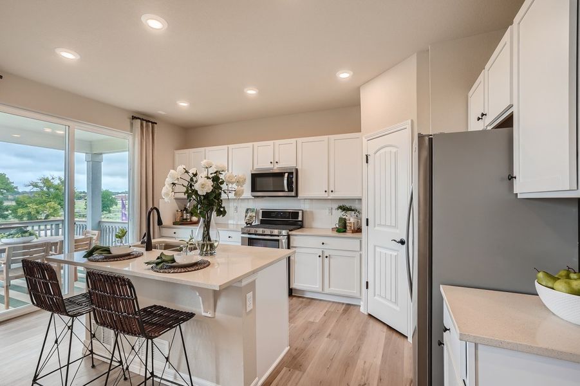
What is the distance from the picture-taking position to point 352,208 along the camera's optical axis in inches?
152

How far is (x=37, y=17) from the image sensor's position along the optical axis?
6.69ft

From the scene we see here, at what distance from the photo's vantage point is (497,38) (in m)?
2.22

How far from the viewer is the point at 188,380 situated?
1.95m

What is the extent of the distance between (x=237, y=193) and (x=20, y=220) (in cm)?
290

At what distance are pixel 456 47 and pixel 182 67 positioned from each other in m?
2.59

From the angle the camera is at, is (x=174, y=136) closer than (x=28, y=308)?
No

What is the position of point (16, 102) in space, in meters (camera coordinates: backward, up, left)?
(-3.04, 1.00, 3.02)

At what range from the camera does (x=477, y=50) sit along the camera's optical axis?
2.29 meters

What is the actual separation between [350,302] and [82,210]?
3.78 m

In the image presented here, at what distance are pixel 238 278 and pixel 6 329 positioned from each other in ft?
10.0

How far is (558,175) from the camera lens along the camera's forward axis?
1.03 m

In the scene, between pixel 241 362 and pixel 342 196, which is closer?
pixel 241 362

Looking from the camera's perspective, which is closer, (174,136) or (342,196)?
(342,196)

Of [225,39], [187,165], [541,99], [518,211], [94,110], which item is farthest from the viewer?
[187,165]

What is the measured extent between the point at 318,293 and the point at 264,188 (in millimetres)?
1705

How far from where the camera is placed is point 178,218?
5078 mm

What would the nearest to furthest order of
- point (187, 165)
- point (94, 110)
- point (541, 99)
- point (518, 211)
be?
point (541, 99) < point (518, 211) < point (94, 110) < point (187, 165)

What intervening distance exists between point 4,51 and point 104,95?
1135 mm

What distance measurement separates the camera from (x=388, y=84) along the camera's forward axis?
9.60 ft

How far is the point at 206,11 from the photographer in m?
1.99

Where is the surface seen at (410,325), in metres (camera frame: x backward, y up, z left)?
(-2.50, -1.21, -1.09)

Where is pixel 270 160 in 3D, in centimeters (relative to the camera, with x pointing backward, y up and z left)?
(-428, 51, 31)
